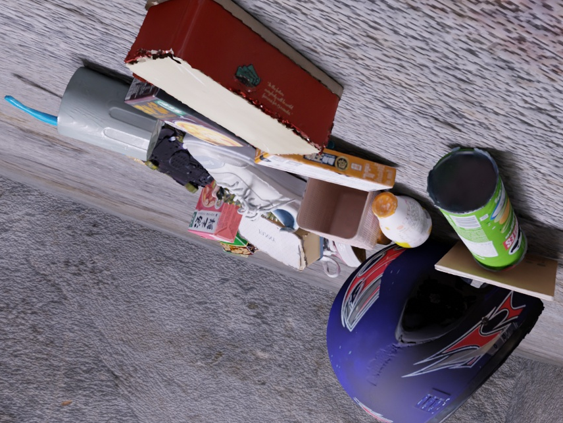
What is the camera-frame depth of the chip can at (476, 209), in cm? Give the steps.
Edges: (452, 149), (511, 267)
Actual size across the view ≈ 14.6 cm
Size in the image = sqrt((511 - 452)^2 + (267 - 149)^2) = 132 px
Focal length ≈ 600 px
Distance from the camera = focal length * actual size / size in the image = 600 * 14.6 / 132 = 66.4 cm
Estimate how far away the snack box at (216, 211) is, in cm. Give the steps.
Edges: (214, 181), (196, 234)
Actual size across the view ≈ 9.8 cm
Size in the image = sqrt((214 - 196)^2 + (234 - 181)^2) = 56 px
Distance from the camera = focal length * actual size / size in the image = 600 * 9.8 / 56 = 105.0 cm
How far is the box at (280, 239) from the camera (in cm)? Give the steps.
Edges: (238, 227), (321, 257)
Actual size across the view ≈ 15.4 cm
Size in the image = sqrt((321 - 238)^2 + (257 - 227)^2) = 88 px
Distance from the camera = focal length * actual size / size in the image = 600 * 15.4 / 88 = 105.0 cm
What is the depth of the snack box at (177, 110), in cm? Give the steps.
Edges: (129, 87), (248, 146)
Actual size across the view ≈ 13.9 cm
Size in the image = sqrt((248 - 129)^2 + (146 - 87)^2) = 133 px
Distance from the camera = focal length * actual size / size in the image = 600 * 13.9 / 133 = 62.7 cm
